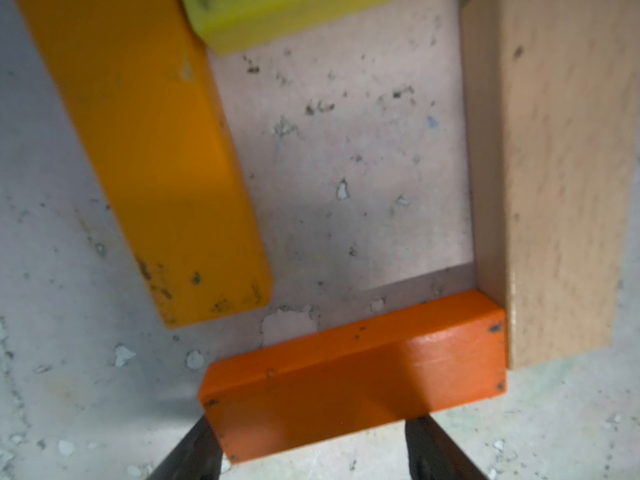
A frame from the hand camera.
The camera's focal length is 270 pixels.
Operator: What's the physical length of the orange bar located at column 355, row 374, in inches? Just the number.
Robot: 3.5
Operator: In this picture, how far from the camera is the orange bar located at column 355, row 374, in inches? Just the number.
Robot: 3.0
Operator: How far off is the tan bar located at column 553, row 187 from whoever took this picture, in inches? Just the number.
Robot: 2.5
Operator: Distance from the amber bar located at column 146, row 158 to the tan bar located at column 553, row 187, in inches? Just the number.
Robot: 3.7
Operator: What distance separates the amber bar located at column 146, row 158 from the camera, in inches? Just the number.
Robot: 2.3
